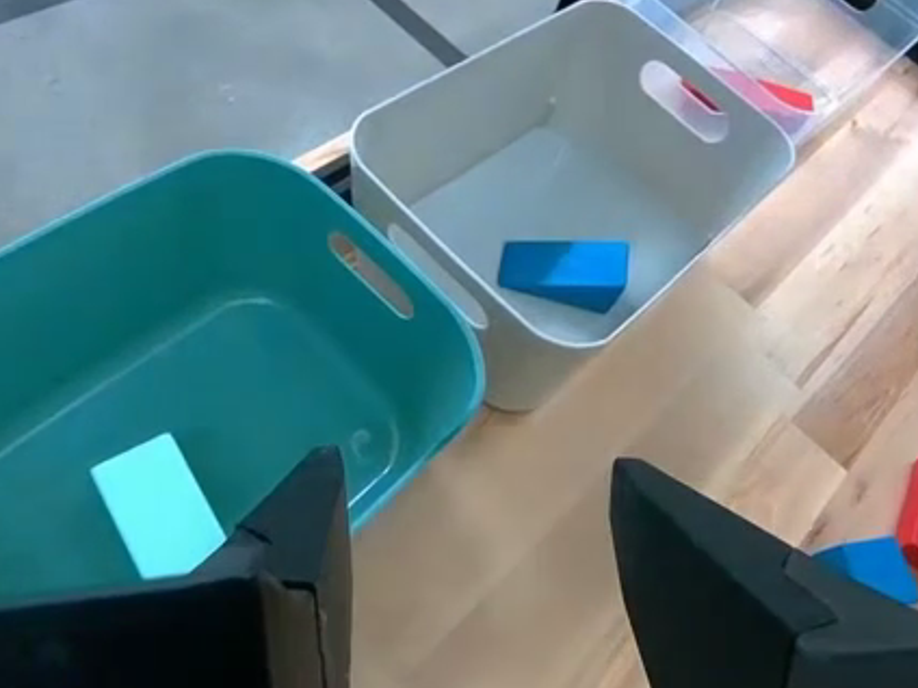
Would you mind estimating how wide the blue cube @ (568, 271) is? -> 0.033 meters.
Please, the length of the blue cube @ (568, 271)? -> 0.065 meters.
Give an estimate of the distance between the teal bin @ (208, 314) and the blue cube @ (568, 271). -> 0.175 meters.
